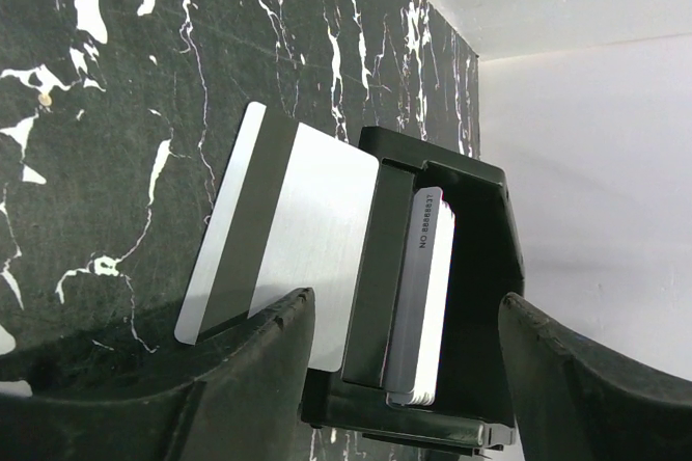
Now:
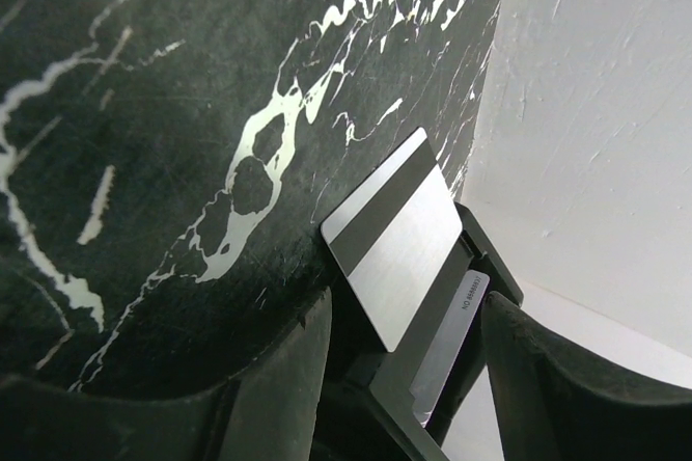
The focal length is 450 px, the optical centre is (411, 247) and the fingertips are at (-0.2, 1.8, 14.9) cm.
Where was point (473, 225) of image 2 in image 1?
[400, 143]
